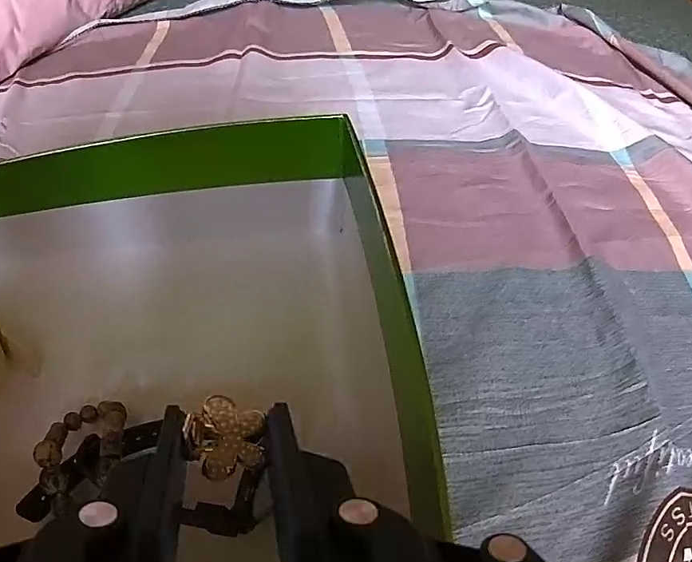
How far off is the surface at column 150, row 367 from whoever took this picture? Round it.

Approximately 20 cm.

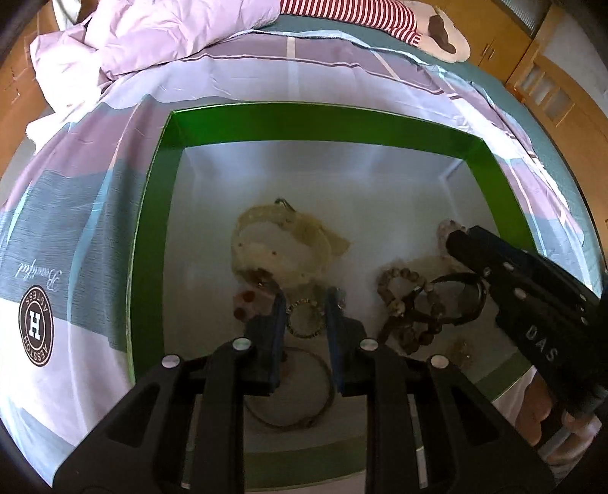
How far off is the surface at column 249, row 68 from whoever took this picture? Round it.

Approximately 27 cm.

